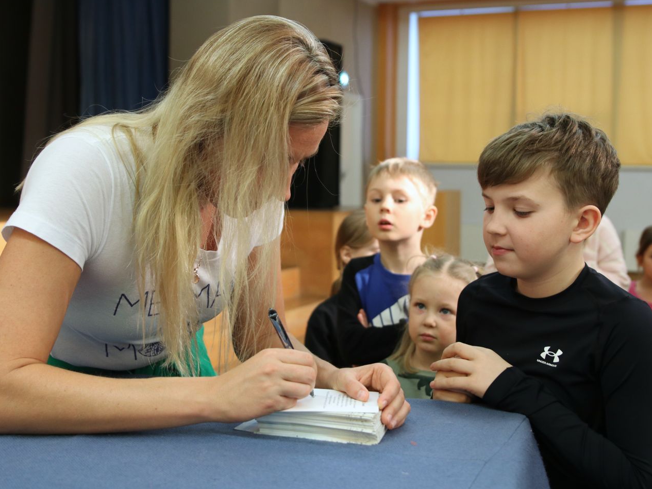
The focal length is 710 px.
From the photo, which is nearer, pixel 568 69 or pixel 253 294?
pixel 253 294

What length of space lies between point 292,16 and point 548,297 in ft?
16.0

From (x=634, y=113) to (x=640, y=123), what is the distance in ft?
0.36

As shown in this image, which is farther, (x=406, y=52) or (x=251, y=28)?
(x=406, y=52)

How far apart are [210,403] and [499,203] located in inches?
22.2

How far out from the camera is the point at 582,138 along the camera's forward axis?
1.17 metres

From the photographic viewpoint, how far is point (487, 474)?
2.69 feet

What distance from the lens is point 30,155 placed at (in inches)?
233

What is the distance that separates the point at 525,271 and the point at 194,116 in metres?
0.57

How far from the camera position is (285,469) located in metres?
0.83

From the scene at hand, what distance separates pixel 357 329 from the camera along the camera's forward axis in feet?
6.93

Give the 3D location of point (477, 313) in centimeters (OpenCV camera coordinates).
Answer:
(27, 12, 124)

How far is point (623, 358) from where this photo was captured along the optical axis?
1045 mm

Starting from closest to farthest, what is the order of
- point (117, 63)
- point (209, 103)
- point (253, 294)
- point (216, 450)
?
point (216, 450) → point (209, 103) → point (253, 294) → point (117, 63)

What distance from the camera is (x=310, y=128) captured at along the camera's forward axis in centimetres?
114

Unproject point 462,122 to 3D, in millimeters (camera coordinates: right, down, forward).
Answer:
(1372, -1226, 7134)

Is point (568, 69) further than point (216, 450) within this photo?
Yes

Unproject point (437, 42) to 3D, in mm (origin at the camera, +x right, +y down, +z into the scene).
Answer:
(1124, -2039, 7145)

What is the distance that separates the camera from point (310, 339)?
102 inches

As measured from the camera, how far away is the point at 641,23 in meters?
6.54

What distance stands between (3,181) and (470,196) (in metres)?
4.47

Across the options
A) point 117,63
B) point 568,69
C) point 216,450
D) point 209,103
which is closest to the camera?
point 216,450

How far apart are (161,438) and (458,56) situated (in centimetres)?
668
